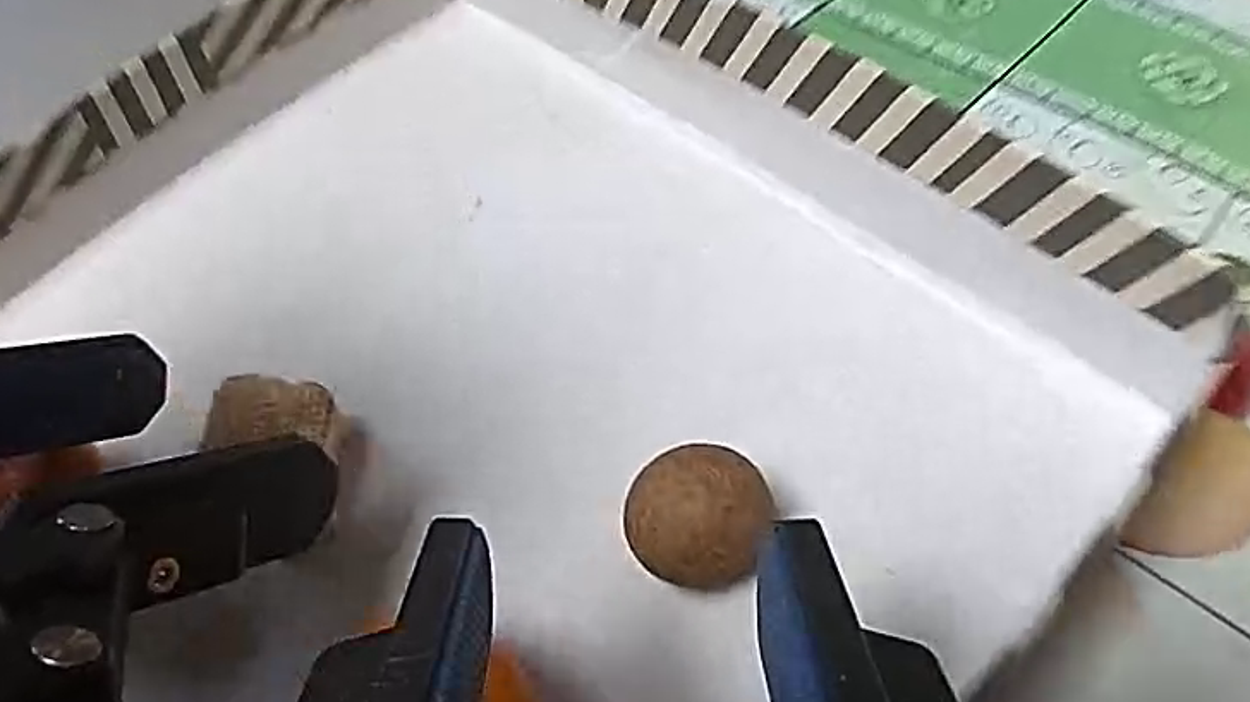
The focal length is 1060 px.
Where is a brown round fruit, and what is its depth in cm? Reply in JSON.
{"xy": [697, 505], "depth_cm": 15.8}
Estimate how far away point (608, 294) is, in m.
0.212
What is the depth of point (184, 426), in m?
0.206
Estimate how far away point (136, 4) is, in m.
2.275
